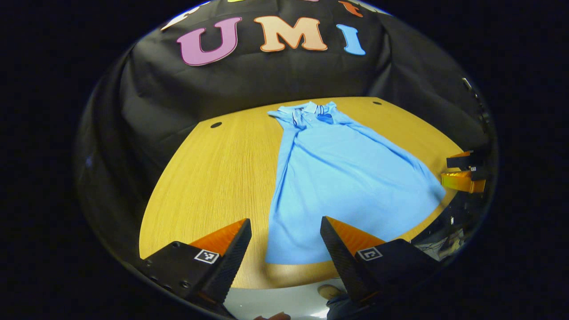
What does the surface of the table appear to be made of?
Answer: The surface of the table appears to be made of light-coloured wood or a wood-effect laminate.
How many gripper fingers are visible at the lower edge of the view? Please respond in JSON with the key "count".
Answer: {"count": 2}
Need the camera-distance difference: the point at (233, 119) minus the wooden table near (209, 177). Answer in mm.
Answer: around 273 mm
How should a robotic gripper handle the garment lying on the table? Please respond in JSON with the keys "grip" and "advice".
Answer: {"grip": "gentle pinch on an edge of the fabric", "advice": "Lift slowly and avoid dragging or bunching the cloth."}
